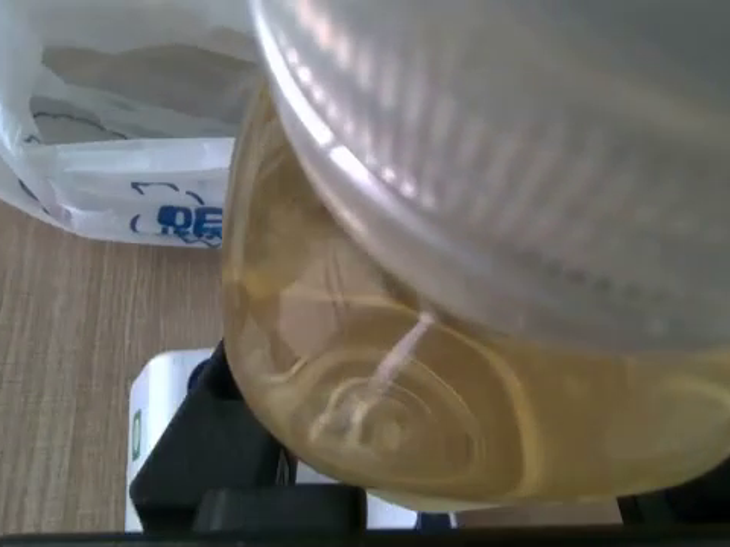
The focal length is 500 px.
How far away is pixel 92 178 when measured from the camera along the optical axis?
0.24 metres

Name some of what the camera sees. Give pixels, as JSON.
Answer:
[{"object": "bottle", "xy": [484, 379]}, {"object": "scanner", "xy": [166, 441]}, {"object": "bag", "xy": [73, 137]}]

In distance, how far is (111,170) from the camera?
0.23 m

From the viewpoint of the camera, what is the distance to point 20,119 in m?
0.21

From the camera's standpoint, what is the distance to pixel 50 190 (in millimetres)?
229

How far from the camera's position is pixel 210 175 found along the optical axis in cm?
24.2

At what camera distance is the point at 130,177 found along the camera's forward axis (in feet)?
0.77

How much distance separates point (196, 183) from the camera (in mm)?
245
